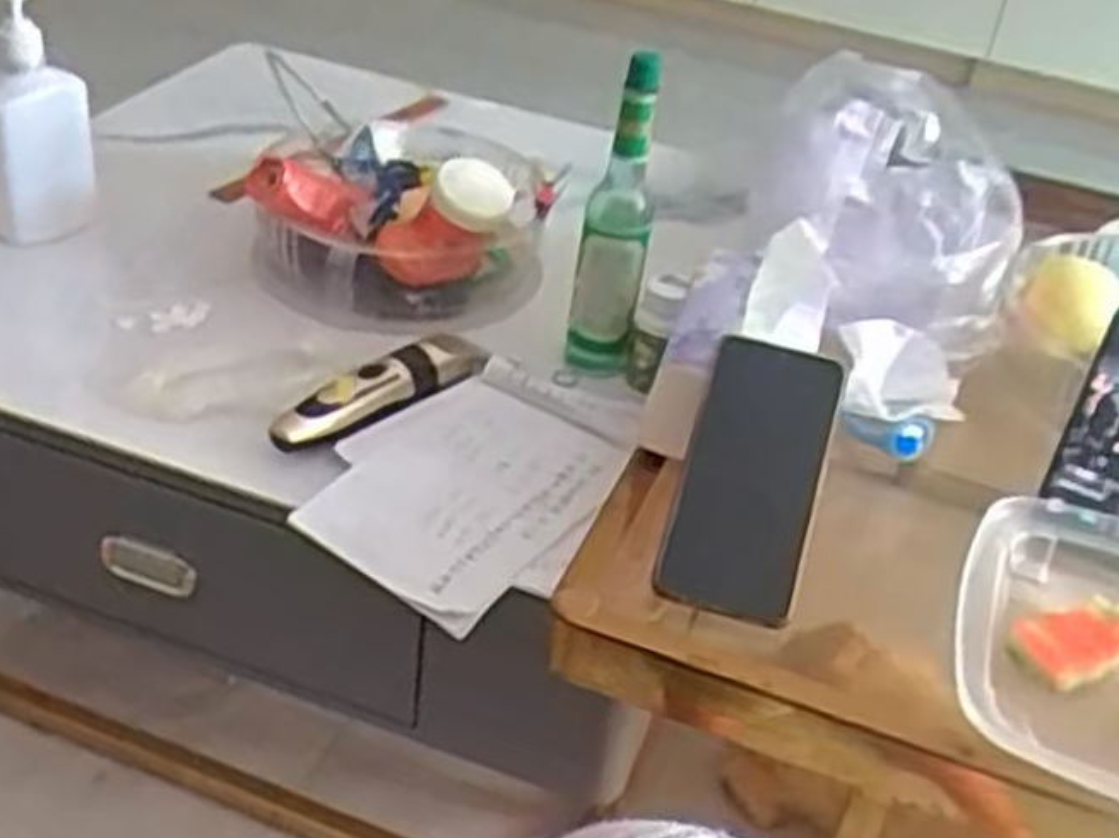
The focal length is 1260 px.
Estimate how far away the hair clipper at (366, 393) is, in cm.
87.6
